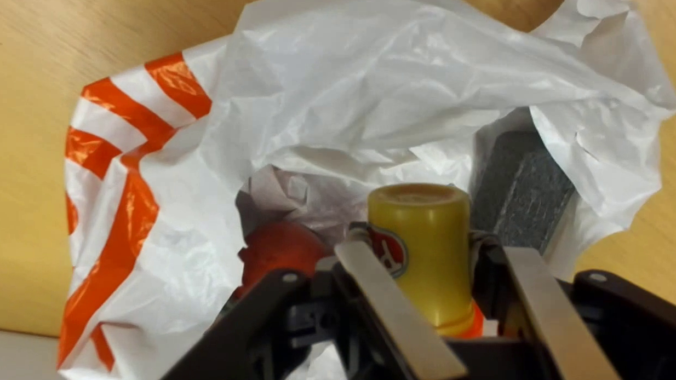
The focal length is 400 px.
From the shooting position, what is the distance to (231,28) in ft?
0.795

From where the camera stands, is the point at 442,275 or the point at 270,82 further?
the point at 270,82

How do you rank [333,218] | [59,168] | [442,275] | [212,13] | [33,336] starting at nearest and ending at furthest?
1. [442,275]
2. [212,13]
3. [333,218]
4. [59,168]
5. [33,336]

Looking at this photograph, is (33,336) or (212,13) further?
(33,336)

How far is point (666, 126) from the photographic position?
0.809 feet

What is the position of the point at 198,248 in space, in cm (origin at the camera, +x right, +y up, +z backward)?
(-7.7, -3.3, -22.3)

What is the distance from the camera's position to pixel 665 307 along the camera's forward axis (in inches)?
4.19

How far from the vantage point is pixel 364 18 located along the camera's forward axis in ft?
0.576

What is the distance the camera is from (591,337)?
3.39 inches

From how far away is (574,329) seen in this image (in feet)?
0.291

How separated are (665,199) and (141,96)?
341 millimetres

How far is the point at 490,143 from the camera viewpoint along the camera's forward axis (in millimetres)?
248

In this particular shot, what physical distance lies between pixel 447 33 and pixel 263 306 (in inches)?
5.43

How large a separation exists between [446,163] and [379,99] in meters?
0.071

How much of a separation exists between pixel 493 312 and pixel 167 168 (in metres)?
0.165

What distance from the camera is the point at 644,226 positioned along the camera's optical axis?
28.7 centimetres

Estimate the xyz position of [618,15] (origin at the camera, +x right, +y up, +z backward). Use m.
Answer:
(0.128, 0.080, -0.183)

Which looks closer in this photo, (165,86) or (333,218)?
(165,86)

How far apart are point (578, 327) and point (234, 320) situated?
79mm

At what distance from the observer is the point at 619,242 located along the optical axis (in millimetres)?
297

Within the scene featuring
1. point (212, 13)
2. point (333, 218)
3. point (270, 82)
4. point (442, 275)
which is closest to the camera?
point (442, 275)

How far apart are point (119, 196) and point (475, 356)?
0.683 feet

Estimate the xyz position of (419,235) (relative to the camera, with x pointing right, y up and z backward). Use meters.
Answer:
(0.028, -0.016, -0.138)
